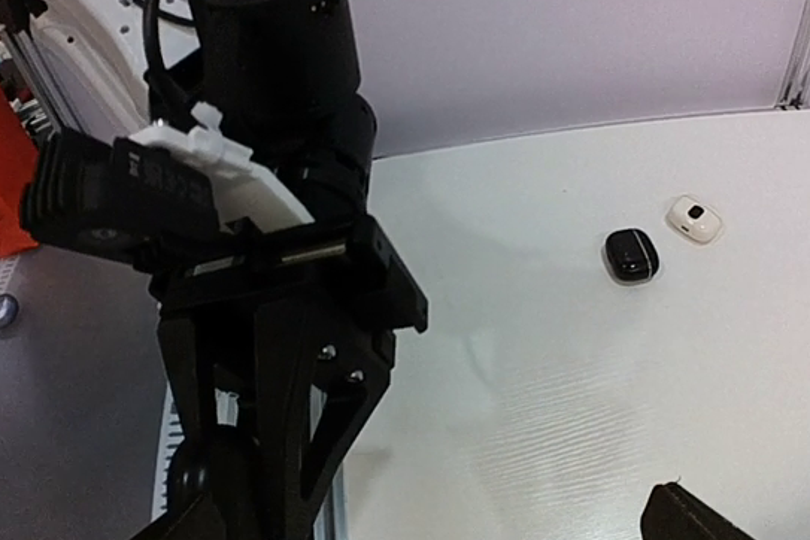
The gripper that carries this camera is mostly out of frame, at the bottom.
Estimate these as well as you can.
How far left/right must the TCP travel to sit in line with the black oval case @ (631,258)? Round it.
Right: 0.18 metres.
How far does the black oval case lie from the point of view of this shot? Round it.
~0.43 metres.
